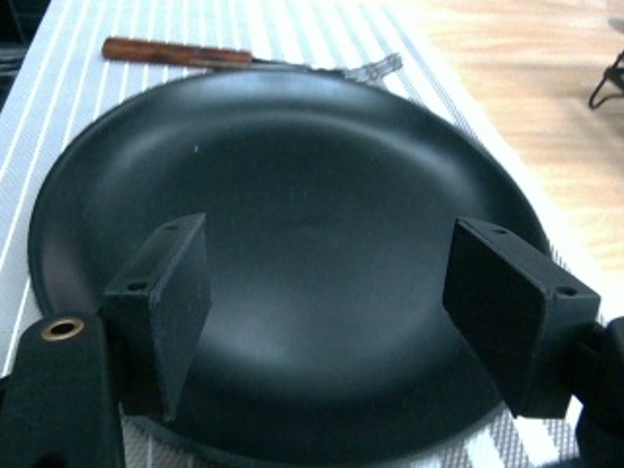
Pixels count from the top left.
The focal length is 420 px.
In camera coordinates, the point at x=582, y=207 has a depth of 25 cm.
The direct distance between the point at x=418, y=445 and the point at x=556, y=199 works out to 18 cm.
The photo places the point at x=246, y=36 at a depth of 32 cm.
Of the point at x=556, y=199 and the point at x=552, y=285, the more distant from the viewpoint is the point at x=556, y=199.
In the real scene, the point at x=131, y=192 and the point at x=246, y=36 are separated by 19 cm, point to point.
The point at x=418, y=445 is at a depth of 13 cm.
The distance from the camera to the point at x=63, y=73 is 26 cm.
